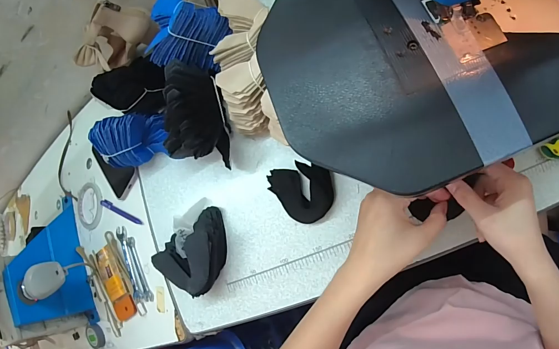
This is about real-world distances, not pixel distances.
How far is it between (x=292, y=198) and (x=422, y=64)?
0.810 feet

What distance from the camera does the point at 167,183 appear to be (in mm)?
541

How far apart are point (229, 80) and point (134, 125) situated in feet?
0.605

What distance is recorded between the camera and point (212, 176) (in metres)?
0.503

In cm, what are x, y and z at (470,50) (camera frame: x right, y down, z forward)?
(13.0, -9.2, 20.4)

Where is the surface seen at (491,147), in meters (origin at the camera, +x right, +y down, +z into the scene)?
(0.137, -0.020, 0.192)

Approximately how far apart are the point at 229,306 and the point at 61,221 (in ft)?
1.519

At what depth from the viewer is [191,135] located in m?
0.409

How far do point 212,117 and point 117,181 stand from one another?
0.287 m

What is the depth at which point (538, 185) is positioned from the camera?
31.6 cm

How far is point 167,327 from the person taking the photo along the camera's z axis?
52.8 cm

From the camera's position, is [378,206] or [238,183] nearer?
[378,206]

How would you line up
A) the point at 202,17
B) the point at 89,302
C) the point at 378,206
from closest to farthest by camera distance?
the point at 378,206 → the point at 202,17 → the point at 89,302

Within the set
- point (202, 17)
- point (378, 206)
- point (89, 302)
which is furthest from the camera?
point (89, 302)

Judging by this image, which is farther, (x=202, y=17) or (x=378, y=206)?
(x=202, y=17)

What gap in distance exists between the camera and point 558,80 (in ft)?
0.570

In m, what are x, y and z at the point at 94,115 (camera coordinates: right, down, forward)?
(-0.436, -0.142, 0.702)

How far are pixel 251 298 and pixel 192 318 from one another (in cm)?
12.4

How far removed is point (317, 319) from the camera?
1.037 feet

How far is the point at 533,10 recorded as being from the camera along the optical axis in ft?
0.601

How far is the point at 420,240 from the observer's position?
11.13 inches

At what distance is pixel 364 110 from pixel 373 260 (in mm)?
141
